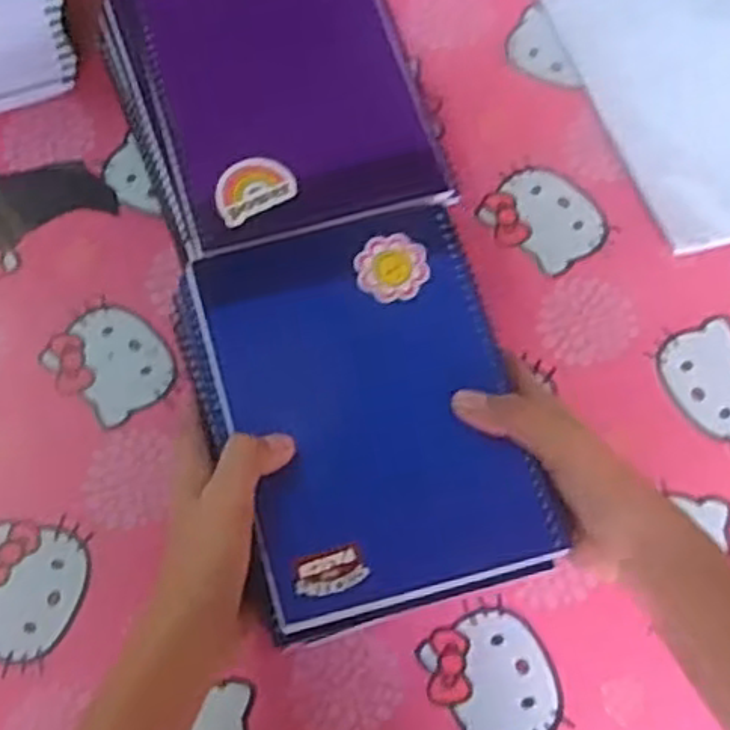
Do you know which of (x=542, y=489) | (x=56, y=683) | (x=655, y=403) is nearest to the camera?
(x=542, y=489)

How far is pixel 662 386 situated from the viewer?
0.629 meters

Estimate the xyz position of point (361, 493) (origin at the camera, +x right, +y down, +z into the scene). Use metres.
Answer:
(-0.004, 0.065, 0.453)

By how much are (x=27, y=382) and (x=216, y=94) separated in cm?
22.3

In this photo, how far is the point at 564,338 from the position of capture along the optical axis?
63.1 cm

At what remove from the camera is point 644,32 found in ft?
2.316

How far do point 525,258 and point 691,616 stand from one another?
0.280 meters

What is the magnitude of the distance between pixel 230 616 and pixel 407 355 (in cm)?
16.1

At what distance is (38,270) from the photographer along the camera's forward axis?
23.61 inches

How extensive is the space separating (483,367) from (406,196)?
10.7 cm

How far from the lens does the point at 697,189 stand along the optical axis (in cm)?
67.2

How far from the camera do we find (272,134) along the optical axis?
525 mm

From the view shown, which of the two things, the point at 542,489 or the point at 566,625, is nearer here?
the point at 542,489

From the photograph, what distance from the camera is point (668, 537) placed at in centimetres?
46.6

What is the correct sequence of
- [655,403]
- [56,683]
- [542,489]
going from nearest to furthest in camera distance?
1. [542,489]
2. [56,683]
3. [655,403]

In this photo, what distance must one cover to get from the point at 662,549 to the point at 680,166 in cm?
32.8

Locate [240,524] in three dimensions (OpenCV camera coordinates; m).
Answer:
(-0.061, 0.076, 0.426)

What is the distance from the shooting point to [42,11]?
0.574 metres

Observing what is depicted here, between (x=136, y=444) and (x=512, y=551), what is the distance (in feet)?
0.823

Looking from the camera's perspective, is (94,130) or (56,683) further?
(94,130)

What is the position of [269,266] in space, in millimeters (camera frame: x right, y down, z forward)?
(-54, -54, 493)

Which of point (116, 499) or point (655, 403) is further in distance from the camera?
point (655, 403)

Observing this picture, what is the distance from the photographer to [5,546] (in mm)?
539
